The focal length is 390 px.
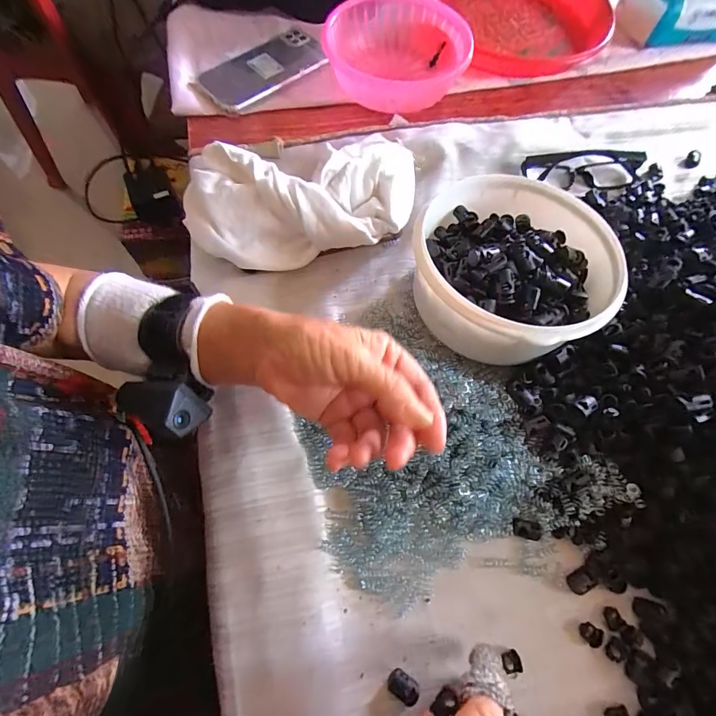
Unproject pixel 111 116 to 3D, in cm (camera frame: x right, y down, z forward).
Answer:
(-40.9, -40.1, 64.3)

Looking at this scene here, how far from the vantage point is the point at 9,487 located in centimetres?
21.6

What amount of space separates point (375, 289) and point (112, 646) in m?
0.333

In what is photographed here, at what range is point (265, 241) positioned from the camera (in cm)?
36.0

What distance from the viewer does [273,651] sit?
259mm

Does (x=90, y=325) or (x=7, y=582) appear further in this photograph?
(x=90, y=325)

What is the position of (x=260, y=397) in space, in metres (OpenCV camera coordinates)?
(-0.080, 0.033, 0.319)

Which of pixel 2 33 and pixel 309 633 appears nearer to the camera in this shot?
pixel 309 633

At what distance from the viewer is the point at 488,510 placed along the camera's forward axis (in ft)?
0.947

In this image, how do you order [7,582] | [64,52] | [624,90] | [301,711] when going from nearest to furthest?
[7,582]
[301,711]
[624,90]
[64,52]

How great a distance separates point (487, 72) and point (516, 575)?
1.951 feet

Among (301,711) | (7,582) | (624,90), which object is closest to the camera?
(7,582)

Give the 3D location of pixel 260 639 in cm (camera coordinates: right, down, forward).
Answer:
(-6.6, 19.0, 26.2)

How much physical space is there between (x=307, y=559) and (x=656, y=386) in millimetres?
279

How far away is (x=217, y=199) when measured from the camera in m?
0.357

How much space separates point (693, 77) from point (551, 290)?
1.767ft

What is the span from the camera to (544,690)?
26.1cm

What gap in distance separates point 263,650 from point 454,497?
166 mm

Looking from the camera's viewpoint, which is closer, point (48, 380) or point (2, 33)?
point (48, 380)

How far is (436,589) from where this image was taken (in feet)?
0.925

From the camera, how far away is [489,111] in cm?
50.4

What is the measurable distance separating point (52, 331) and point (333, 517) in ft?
0.794

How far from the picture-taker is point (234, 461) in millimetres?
304
